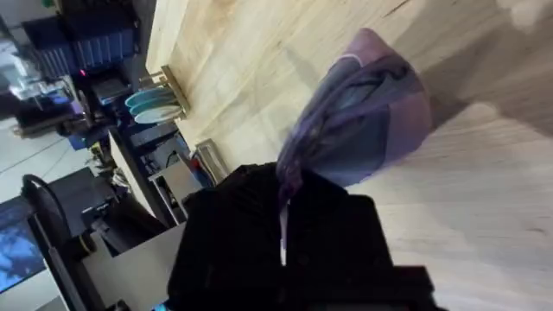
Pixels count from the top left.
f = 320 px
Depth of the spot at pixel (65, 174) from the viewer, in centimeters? 522 centimetres
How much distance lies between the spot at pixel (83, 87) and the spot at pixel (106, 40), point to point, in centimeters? 179 centimetres
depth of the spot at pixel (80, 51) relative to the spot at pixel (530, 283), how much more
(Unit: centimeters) 320 centimetres
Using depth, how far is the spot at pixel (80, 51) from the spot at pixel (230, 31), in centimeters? 379 centimetres
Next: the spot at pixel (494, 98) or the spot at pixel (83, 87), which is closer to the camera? The spot at pixel (494, 98)
